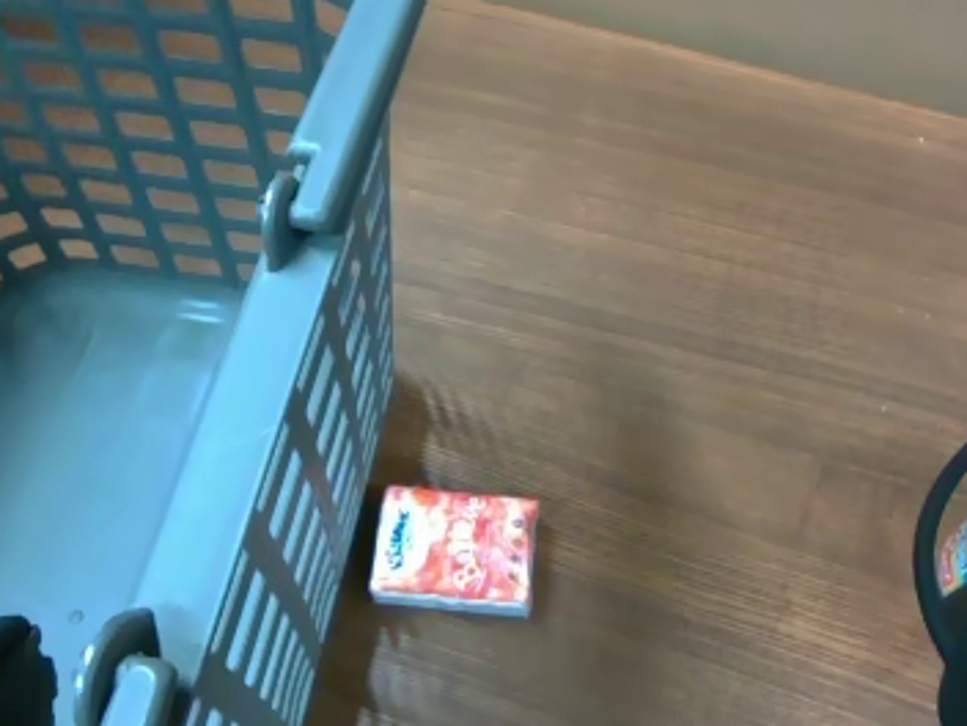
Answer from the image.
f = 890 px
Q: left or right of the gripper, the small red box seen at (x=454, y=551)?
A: Left.
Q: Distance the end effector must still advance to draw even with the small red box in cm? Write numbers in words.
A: Twenty-five centimetres.
